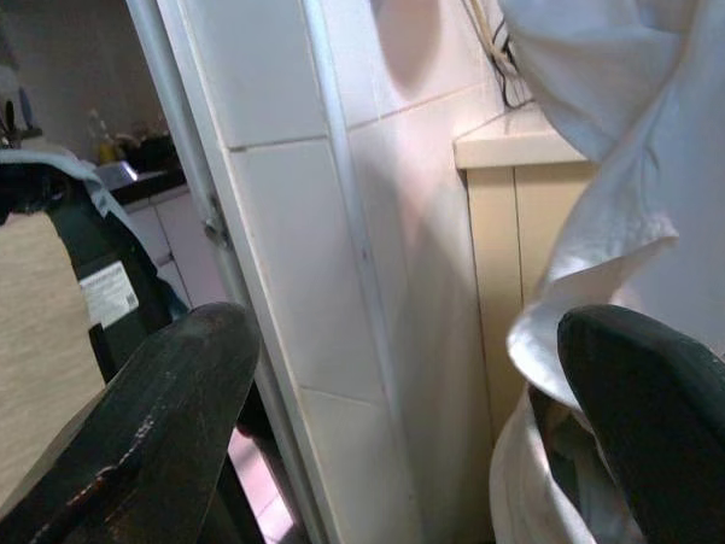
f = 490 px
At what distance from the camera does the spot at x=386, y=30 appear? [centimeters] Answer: 46.4
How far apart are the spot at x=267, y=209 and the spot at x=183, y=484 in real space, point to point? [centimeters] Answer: 43.8
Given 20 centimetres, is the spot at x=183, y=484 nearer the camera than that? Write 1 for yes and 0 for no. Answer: 1
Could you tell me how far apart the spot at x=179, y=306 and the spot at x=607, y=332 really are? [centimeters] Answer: 54.5
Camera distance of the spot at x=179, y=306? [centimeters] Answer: 56.6
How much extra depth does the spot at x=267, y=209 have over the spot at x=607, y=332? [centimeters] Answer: 40.9
